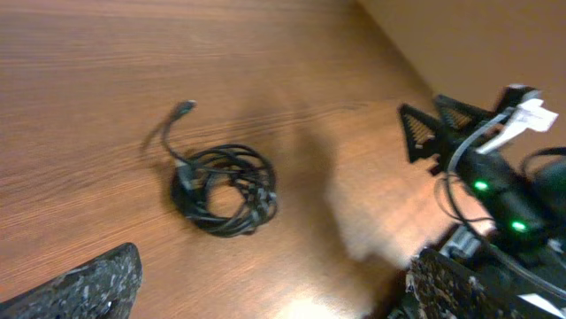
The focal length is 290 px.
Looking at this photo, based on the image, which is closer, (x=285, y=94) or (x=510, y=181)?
(x=510, y=181)

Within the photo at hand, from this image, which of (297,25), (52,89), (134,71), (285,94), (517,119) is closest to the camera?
(517,119)

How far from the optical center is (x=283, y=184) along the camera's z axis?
1.466 ft

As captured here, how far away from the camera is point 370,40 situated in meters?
0.876

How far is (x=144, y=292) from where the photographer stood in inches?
11.57

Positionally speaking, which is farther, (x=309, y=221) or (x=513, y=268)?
(x=309, y=221)

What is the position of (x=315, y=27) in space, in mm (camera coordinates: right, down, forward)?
(83, -348, 751)

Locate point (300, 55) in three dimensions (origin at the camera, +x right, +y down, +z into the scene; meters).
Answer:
(0.038, -0.237, 0.651)

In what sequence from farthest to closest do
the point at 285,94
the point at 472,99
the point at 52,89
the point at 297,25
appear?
the point at 472,99 > the point at 297,25 > the point at 285,94 > the point at 52,89

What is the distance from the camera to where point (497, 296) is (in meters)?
0.065

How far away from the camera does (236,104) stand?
48.4 cm

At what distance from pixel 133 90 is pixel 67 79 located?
7.6cm

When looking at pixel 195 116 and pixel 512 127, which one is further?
pixel 195 116

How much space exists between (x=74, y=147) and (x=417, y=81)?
90.0 centimetres

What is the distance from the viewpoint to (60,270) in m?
0.271

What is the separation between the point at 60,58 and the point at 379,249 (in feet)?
1.785

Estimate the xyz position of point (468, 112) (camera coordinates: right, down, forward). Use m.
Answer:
(0.265, -0.069, 0.408)

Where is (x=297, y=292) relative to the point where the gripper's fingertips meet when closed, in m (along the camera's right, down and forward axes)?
(0.019, 0.138, 0.276)

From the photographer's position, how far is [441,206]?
24.46 inches

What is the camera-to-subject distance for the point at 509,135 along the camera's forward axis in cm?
33.8

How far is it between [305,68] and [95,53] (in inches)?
15.48

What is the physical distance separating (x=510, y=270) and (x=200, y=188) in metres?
0.395

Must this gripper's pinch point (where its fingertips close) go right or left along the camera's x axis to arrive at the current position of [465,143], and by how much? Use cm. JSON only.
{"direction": "right", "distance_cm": 22.3}

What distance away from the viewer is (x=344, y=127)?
0.593m

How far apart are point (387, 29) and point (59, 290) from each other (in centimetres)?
109.8

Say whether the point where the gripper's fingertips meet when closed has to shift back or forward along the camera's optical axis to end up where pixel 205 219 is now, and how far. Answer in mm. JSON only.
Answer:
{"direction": "forward", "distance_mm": 245}

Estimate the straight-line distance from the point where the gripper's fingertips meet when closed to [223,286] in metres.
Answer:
0.272
